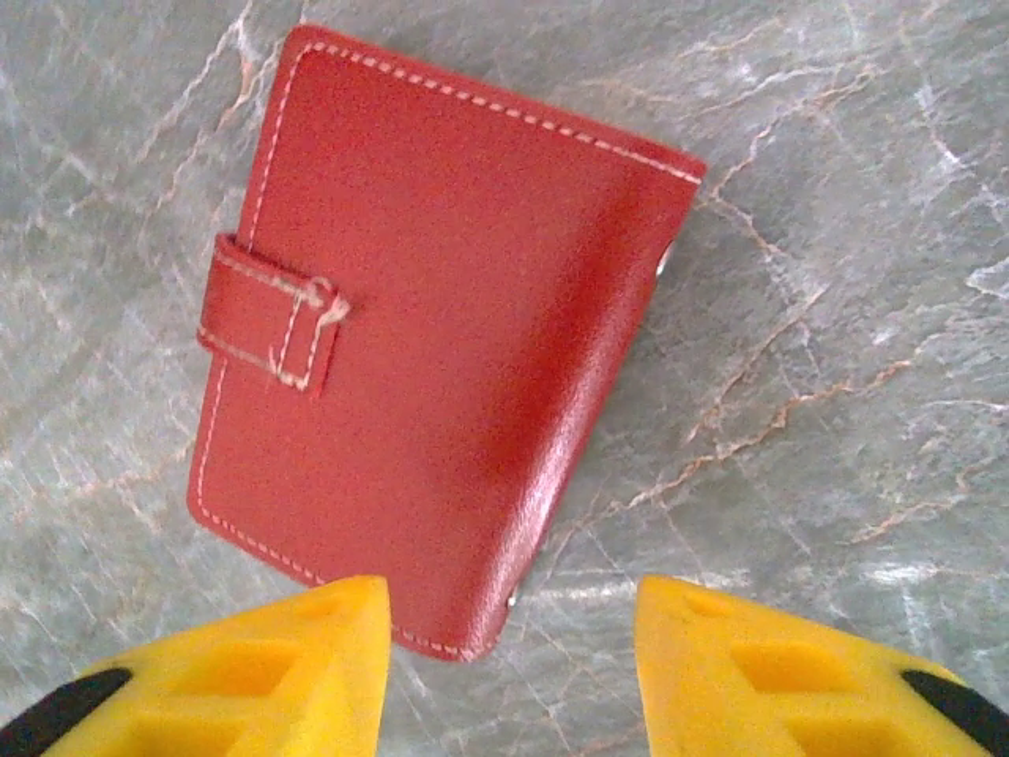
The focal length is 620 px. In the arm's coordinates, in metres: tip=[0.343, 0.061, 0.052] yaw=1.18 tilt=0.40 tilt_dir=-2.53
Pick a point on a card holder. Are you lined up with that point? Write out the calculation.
Card holder: pixel (428, 349)
Going straight down, the gripper lands at: (557, 529)
Error right in the picture ≈ -0.023 m
Error up in the picture ≈ 0.034 m
Picture right, in the arm's axes = (cos(yaw), sin(yaw)) = (cos(1.18), sin(1.18)) = (0.381, 0.925)
Picture up, in the arm's axes = (-sin(yaw), cos(yaw)) = (-0.925, 0.381)
Move = error right * picture right + error up * picture up = -0.023 * (0.381, 0.925) + 0.034 * (-0.925, 0.381) = (-0.040, -0.008) m
Goal = tip + move = (0.343, 0.061) + (-0.040, -0.008) = (0.303, 0.053) m
Length of the move = sqrt((-0.040)^2 + (-0.008)^2) = 0.041 m
Lined up (within 0.02 m)? 0.041 >= 0.02, so no
